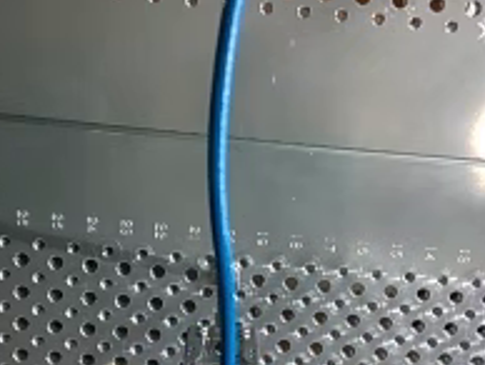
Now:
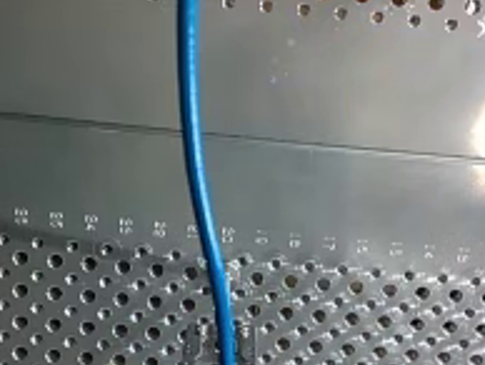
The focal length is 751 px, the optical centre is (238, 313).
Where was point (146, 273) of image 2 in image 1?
[147, 275]
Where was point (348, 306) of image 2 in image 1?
[349, 308]
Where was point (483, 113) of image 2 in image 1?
[484, 115]
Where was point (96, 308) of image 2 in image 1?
[97, 310]
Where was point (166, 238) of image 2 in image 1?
[167, 240]
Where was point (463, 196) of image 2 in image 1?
[464, 198]
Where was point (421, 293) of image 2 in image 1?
[421, 295]
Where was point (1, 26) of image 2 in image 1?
[2, 28]
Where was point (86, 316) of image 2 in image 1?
[87, 317]
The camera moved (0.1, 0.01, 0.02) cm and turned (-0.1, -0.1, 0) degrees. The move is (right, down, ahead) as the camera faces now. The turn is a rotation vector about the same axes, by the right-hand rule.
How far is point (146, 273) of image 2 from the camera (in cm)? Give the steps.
In image 1: (147, 275)
Lens distortion: small
With the camera's turn undone = (147, 275) rotated by (0.1, 0.1, 0) degrees = (148, 274)
Parallax in x = 148 − 146 = 2 px, too small to triangulate
Estimated depth ≈ 44.6 cm
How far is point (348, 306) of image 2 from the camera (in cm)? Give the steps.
In image 1: (349, 308)
Lens distortion: small
With the camera's turn undone = (349, 308) rotated by (0.1, 0.1, 0) degrees = (350, 307)
Parallax in x = 350 − 348 = 2 px, too small to triangulate
Estimated depth ≈ 45.4 cm
